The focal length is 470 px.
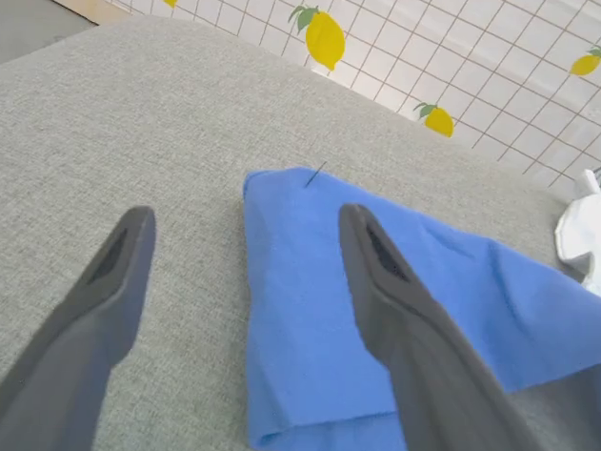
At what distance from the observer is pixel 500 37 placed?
75.6cm

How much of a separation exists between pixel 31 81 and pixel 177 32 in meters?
0.13

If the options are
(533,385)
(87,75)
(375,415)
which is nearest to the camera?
(375,415)

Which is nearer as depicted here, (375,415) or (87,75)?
(375,415)

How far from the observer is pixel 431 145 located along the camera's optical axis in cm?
34.8

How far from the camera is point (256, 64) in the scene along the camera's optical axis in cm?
34.3

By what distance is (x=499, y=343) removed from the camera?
23.0 cm

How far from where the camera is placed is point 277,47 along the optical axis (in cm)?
85.9

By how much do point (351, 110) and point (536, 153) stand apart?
0.62 m

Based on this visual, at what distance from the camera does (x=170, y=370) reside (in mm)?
157

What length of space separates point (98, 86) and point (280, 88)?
12.2 centimetres

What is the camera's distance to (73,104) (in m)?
0.23

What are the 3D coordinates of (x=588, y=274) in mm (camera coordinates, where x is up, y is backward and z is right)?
(-27, -295, 162)

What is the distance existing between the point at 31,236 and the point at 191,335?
73 mm

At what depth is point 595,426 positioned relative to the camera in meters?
0.22

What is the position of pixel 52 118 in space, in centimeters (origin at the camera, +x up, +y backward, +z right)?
(5.4, -22.1, -12.5)

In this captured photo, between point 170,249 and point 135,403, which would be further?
point 170,249

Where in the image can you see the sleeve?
(324, 309)
